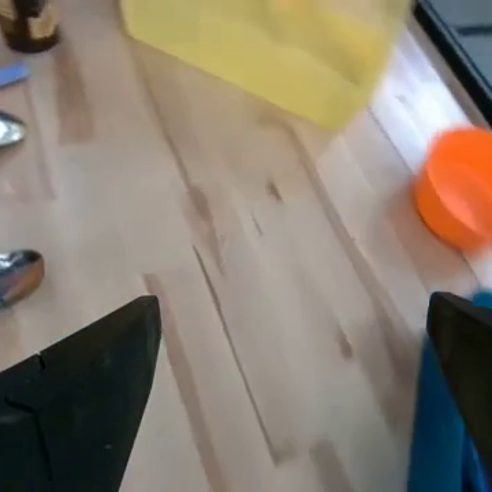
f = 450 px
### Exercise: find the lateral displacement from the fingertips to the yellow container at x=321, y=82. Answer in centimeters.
3.9 cm to the right, more or less.

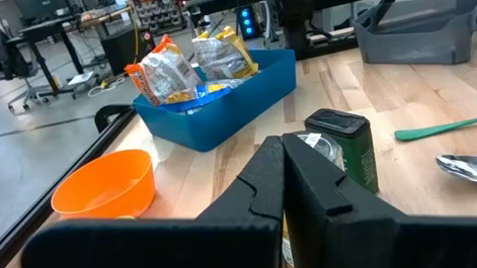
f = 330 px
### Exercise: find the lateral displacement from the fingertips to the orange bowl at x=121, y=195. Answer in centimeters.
14.9 cm to the left, more or less.

